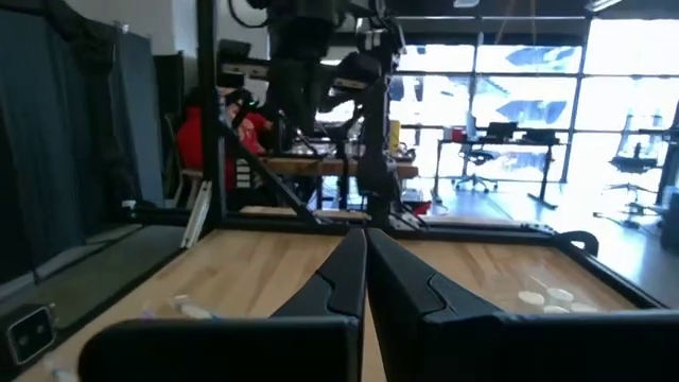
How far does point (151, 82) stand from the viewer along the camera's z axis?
3.277m

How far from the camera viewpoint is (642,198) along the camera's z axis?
131.70 inches

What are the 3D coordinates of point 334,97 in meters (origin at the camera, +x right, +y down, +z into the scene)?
(-0.003, -0.113, 0.433)

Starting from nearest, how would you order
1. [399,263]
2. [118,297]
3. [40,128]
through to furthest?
[399,263]
[118,297]
[40,128]

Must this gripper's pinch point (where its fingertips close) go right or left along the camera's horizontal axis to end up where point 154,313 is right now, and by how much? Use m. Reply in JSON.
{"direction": "left", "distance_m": 0.247}

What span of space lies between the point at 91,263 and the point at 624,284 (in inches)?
114.80

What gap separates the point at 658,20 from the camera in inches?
142.55

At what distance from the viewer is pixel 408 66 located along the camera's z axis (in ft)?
14.376

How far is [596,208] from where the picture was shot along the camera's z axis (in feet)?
11.649

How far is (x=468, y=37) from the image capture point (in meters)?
4.155

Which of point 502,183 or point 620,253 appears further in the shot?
point 502,183

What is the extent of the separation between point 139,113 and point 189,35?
1024mm

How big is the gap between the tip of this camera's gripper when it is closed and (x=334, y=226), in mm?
633

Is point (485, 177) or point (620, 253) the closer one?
point (620, 253)

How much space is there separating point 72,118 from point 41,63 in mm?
413

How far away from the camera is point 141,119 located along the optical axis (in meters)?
3.155

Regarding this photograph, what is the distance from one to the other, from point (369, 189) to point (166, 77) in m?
3.449

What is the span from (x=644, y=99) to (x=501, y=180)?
5.489 feet

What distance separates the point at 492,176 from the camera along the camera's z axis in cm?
413.0

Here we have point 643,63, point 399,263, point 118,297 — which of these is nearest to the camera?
point 399,263

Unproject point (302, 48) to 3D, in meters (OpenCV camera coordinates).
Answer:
(-0.037, -0.151, 0.373)

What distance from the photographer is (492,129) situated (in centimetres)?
395.3

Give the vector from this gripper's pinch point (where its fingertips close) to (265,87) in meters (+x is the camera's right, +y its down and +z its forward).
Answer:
(-0.091, -0.132, 0.281)

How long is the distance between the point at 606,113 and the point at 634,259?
6.854ft

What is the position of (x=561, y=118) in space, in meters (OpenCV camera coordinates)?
(2.645, -0.819, 4.040)

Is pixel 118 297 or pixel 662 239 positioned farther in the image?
pixel 662 239

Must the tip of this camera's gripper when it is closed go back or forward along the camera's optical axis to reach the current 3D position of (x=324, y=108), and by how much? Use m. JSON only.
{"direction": "forward", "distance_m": 0.302}
